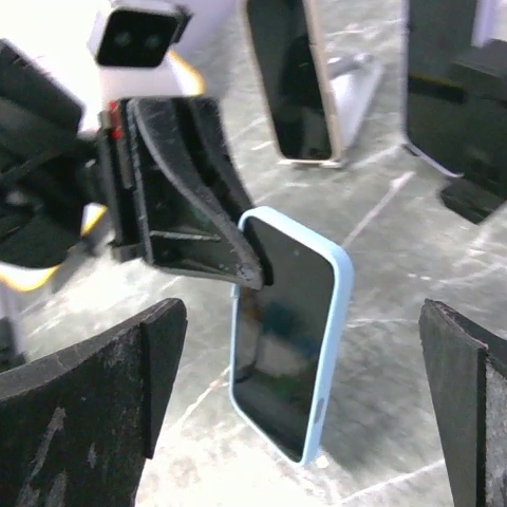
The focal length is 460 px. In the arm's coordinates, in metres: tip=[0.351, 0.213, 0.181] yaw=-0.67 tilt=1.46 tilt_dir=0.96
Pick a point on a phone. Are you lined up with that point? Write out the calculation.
Phone: at (288, 317)
Going straight down, the gripper lands at: (445, 421)
Error right in the picture ≈ -0.050 m
Error up in the picture ≈ 0.038 m
Picture right, in the arm's axes = (cos(yaw), sin(yaw)) = (cos(-0.67), sin(-0.67)) = (0.784, -0.621)
Picture up, in the arm's axes = (-sin(yaw), cos(yaw)) = (0.621, 0.784)
Move = error right × picture right + error up × picture up = -0.050 × (0.784, -0.621) + 0.038 × (0.621, 0.784) = (-0.016, 0.061) m
Goal = tip + move = (0.351, 0.213) + (-0.016, 0.061) = (0.335, 0.274) m
Distance to move = √((-0.016)² + 0.061²) = 0.063 m
Lined up (within 0.02 m)? 0.063 ≥ 0.02, so no
